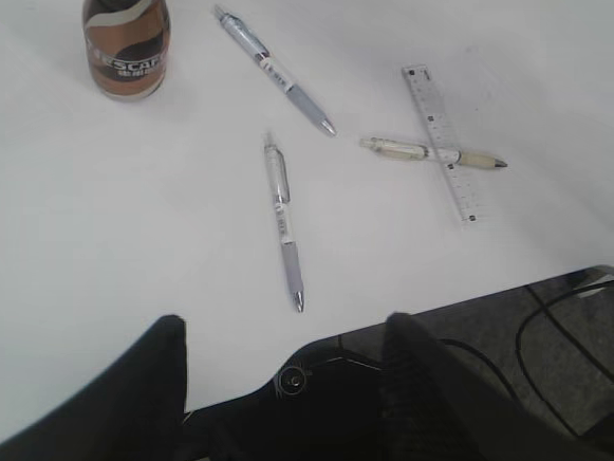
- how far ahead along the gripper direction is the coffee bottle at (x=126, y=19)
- It's 23.4 cm.
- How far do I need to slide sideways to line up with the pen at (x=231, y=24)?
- My estimate is 4.3 cm left.
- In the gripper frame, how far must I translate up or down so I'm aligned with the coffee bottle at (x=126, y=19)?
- It's 6.9 cm up.
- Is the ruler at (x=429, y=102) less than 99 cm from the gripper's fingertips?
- Yes.
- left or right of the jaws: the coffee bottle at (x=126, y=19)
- Left, no doubt.
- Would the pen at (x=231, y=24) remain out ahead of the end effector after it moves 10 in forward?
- Yes.
